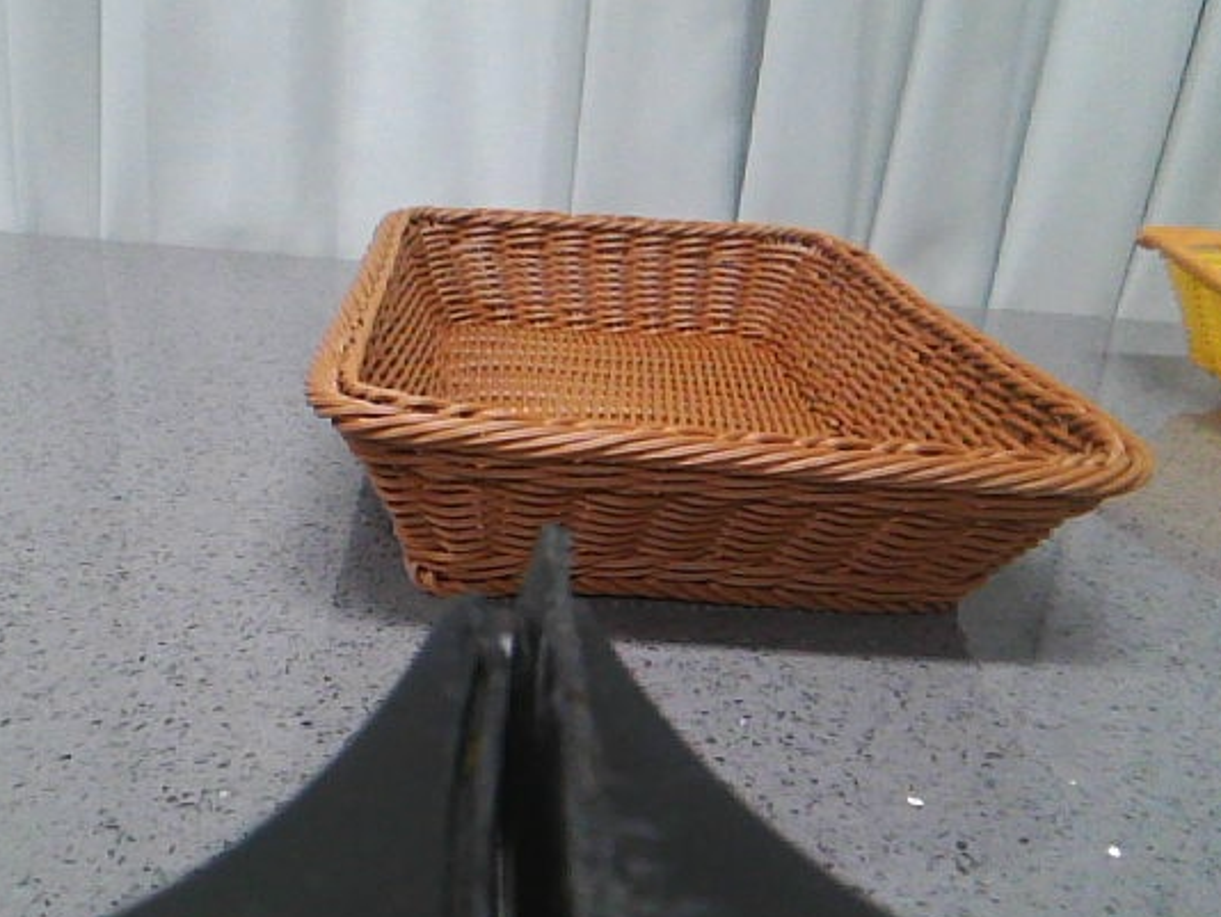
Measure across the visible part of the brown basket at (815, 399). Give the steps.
Actual size ≈ 23.4 cm
Edges: (309, 394), (1122, 429)
Size in pixels = √((1122 − 309)² + (429 − 394)²) = 814 px
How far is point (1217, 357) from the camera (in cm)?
60.1
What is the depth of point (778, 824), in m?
0.255
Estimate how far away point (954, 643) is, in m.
0.339
